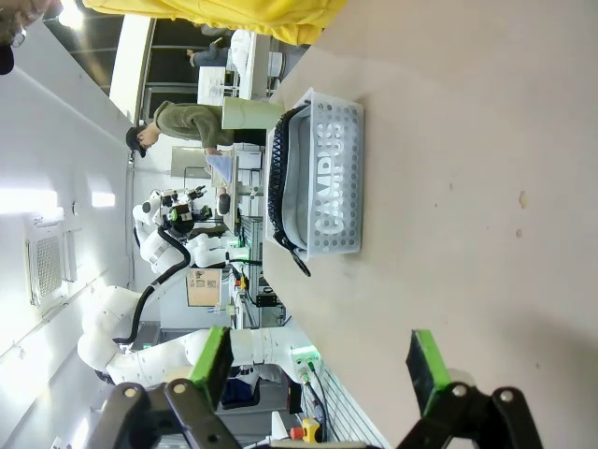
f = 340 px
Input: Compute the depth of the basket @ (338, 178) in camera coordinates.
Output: 17 in
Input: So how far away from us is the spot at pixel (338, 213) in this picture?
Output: 17 in
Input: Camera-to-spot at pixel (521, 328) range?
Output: 7 in
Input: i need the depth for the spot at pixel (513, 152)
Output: 8 in
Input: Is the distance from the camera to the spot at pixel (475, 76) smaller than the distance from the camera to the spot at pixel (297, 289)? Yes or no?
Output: yes
